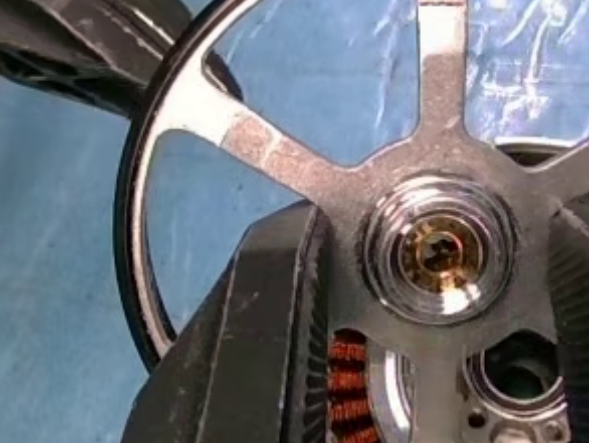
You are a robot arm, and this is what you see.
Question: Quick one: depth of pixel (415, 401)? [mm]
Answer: 100 mm

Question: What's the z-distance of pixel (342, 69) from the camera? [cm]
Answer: 23.1 cm

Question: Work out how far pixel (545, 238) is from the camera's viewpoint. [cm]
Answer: 9.4 cm

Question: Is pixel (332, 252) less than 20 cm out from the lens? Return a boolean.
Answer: true

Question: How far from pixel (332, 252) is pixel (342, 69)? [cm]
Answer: 14.4 cm

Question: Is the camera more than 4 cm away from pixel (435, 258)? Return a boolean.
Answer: true

